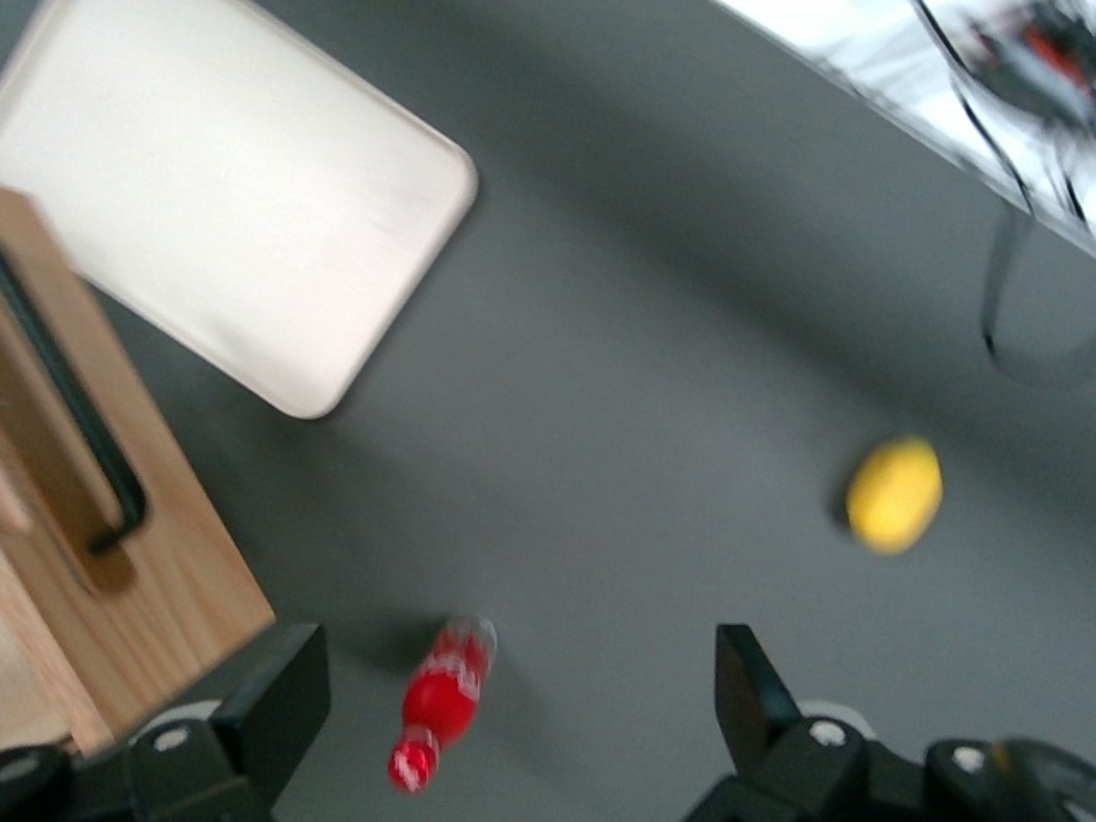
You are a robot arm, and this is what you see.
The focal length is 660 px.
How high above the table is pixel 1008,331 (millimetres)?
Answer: 0mm.
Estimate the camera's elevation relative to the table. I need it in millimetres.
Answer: 569mm.
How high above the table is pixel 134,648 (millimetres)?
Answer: 302mm.
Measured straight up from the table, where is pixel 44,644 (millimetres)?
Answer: 331mm.
